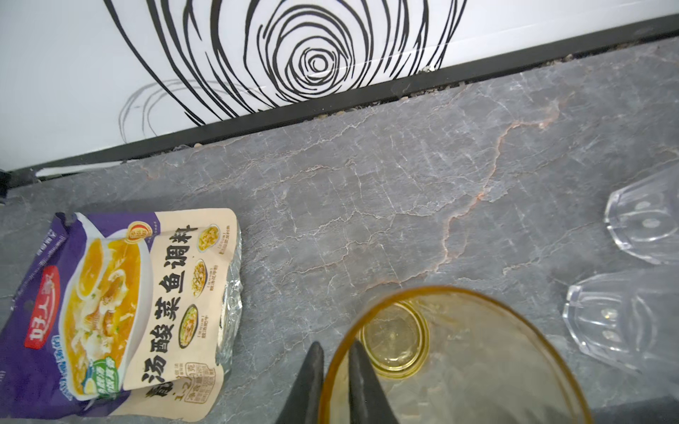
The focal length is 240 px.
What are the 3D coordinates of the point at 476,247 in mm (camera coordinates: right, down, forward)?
(127, 29, 217)

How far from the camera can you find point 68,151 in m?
0.300

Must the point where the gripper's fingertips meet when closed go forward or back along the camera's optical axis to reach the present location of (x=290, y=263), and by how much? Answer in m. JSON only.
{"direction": "forward", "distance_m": 0.134}

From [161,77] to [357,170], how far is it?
8.60 inches

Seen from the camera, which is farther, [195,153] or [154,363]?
[195,153]

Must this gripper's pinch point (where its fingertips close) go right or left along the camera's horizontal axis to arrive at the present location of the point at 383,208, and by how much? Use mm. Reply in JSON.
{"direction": "right", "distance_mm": 45}

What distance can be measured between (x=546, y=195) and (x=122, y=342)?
0.399 m

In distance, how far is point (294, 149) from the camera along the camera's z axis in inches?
10.06

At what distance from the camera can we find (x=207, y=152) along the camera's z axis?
264 mm

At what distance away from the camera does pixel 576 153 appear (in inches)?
9.00

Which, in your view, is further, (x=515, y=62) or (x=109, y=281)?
(x=515, y=62)

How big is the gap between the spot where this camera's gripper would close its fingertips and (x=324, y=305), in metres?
0.126

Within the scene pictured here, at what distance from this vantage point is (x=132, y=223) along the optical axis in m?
0.237

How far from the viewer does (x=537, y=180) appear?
0.742 feet

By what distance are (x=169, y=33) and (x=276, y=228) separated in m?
0.187

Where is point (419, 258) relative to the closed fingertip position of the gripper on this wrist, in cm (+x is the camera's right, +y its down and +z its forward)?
(7.6, -1.2, 12.4)

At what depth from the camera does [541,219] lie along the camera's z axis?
0.714 ft

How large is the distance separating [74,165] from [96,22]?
19.1 centimetres

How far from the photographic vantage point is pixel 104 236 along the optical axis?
0.240 m

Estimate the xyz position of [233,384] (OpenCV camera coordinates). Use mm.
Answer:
(-92, 141, 210)

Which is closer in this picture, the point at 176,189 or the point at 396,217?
the point at 396,217

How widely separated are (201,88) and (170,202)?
0.399 ft

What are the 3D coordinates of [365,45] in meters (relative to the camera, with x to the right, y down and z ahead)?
(0.030, -0.166, 0.249)

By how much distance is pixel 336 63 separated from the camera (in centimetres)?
26.1

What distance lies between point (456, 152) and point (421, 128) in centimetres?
4.2
